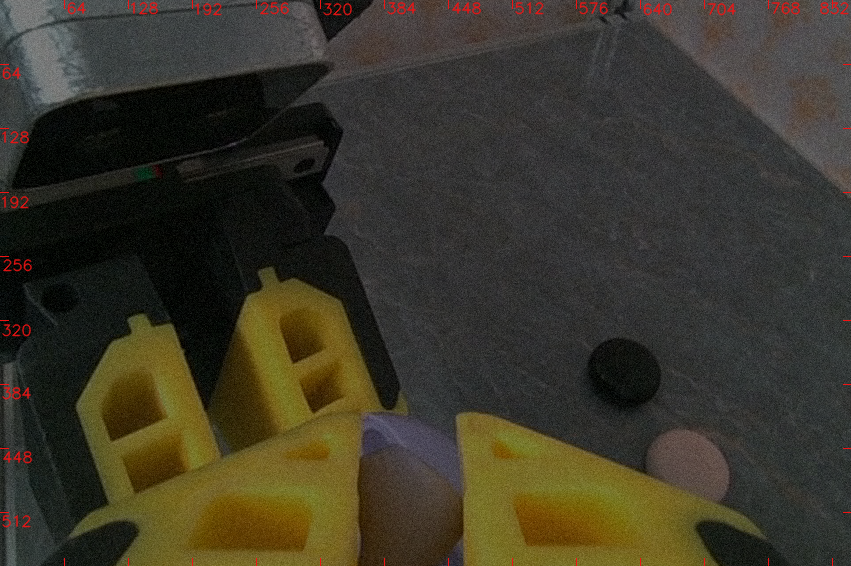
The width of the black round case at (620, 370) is 0.05m.
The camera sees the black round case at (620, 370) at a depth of 0.47m.
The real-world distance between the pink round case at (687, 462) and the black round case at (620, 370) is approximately 0.07m.
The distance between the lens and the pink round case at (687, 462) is 0.43m.
